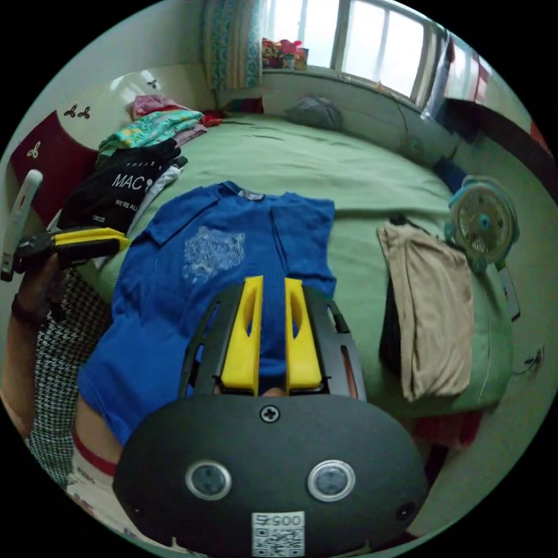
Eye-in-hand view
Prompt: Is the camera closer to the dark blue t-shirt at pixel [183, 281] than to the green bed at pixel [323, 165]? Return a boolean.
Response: True

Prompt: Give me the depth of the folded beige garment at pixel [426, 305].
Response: 25.3 centimeters.

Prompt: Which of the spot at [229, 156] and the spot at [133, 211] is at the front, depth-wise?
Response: The spot at [133, 211].

